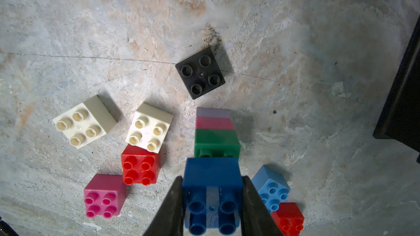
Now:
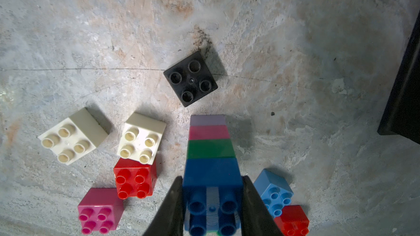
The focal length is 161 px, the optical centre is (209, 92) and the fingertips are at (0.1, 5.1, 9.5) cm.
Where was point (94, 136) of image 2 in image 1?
[104, 123]
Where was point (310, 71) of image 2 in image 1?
[312, 73]
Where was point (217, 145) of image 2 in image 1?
[221, 138]
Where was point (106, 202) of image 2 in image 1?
[111, 187]
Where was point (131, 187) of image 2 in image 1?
[136, 174]
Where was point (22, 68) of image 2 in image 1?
[40, 54]
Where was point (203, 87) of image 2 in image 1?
[212, 82]
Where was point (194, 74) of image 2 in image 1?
[204, 68]
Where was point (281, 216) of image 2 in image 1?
[278, 211]
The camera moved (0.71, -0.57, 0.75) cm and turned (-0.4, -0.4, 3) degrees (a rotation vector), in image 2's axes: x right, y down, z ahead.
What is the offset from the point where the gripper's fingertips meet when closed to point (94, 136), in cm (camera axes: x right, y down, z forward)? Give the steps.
In image 1: (104, 123)
Lens distortion: small
Without the rotation = (104, 123) rotated by (0.4, 0.4, -3) degrees = (107, 127)
Parallax in x = 107 - 94 = 13 px
Pixels from centre = 107 - 209 = -102 px
Depth = (focal length × move right - pixels from centre × move ahead) / parallax = (161 × 0.71 - (-102) × 0.75) / 13 = (114.31 - (-76.5)) / 13 = 190.81 / 13 = 14.7 cm
Right of the camera ≈ -10.6 cm
Down from the camera ≈ 3.7 cm
Offset = (right, down, depth) - fingertips = (-10.6, 3.7, 14.7) - (0.1, 5.1, 9.5) = (-10.7, -1.4, 5.2) cm
Between the fingers? no
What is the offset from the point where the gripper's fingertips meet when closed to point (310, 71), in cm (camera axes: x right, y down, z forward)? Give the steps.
In image 1: (312, 73)
Lens distortion: small
Without the rotation = (312, 73) rotated by (0.4, 0.4, -3) degrees = (313, 66)
Parallax in y = 66 - 71 = -5 px, too small to triangulate
Depth ≈ 14.9 cm
Right of the camera ≈ 9.3 cm
Down from the camera ≈ -1.8 cm
Offset = (right, down, depth) - fingertips = (9.3, -1.8, 14.9) - (0.1, 5.1, 9.5) = (9.2, -6.9, 5.4) cm
Between the fingers? no
